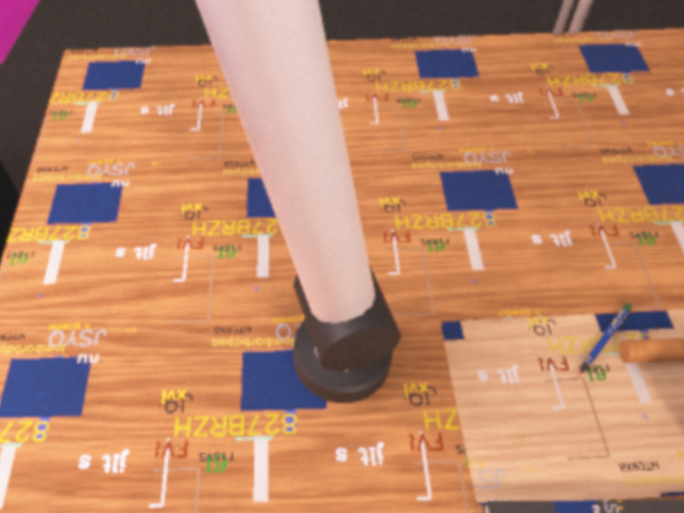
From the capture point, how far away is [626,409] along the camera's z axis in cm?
72.0

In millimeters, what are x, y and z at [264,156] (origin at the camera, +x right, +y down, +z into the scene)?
(-50, -64, 415)

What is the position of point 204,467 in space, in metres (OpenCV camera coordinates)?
(-0.140, 0.212, 0.665)

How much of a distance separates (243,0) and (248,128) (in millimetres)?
101

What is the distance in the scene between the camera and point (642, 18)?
2204mm

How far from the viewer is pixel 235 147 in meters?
0.920

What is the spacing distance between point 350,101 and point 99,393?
0.544m

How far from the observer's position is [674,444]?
701 mm

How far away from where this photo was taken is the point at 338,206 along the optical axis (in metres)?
0.466

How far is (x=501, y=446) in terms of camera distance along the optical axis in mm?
691

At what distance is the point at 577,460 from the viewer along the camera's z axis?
0.687 meters

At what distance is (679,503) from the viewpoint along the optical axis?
25.44 inches

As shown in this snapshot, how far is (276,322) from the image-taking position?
0.763 metres

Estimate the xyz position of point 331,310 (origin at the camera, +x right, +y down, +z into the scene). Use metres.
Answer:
(-0.010, 0.047, 0.586)
